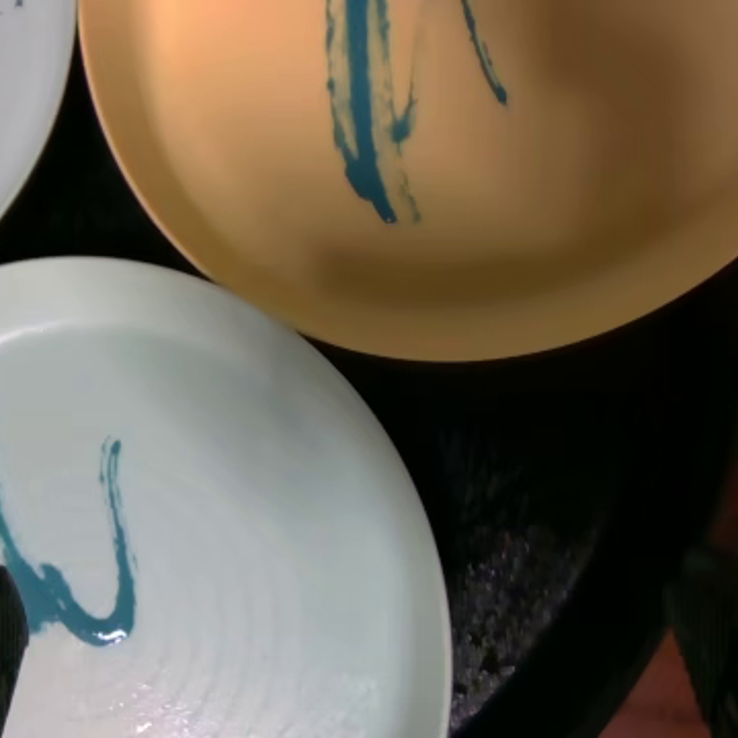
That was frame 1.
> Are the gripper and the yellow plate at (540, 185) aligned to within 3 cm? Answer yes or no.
No.
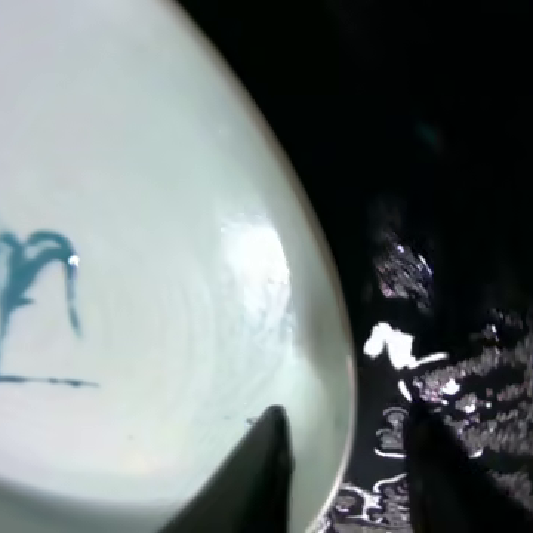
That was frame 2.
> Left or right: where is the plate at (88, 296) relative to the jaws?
Left.
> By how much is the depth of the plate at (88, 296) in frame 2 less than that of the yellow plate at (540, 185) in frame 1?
6.1 cm.
